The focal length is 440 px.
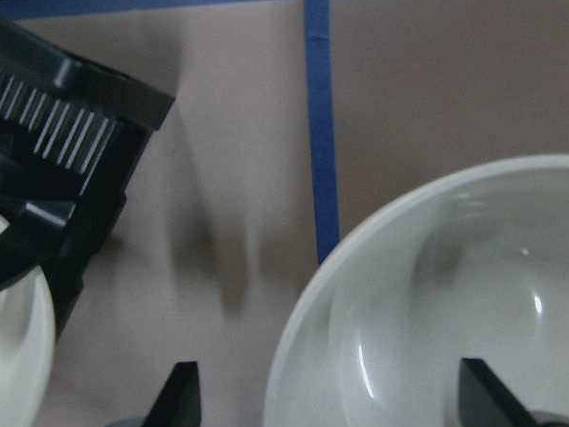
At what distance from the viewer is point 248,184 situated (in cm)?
18.1

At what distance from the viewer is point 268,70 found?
0.17 m

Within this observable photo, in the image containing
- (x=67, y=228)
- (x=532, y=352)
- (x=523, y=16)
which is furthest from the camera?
(x=532, y=352)

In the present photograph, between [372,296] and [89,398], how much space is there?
132 millimetres

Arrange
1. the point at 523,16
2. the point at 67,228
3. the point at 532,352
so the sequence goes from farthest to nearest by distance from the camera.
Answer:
the point at 532,352 → the point at 523,16 → the point at 67,228

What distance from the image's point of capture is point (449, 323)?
189 millimetres

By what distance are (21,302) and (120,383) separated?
0.214 feet

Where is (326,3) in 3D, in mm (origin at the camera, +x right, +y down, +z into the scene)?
(16, -81, 169)

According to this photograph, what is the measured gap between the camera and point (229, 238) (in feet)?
0.61

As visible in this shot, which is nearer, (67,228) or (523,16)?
(67,228)

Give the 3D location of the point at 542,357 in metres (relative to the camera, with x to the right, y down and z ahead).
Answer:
(0.112, 0.062, 0.189)

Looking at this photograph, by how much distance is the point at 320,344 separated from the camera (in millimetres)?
186

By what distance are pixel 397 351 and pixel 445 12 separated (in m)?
0.14

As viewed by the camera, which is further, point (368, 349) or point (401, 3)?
point (368, 349)

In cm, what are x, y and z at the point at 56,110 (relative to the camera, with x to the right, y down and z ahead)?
(-7.4, -3.3, 14.4)

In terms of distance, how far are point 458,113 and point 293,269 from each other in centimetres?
9.2

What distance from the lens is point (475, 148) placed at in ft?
0.58

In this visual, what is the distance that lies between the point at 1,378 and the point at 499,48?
0.731 feet

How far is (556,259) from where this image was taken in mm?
183

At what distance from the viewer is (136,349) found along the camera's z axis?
19.4 cm

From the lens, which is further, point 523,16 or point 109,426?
point 109,426

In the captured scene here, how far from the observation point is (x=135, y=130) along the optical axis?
0.530 feet

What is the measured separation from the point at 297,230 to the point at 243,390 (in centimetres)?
7.6
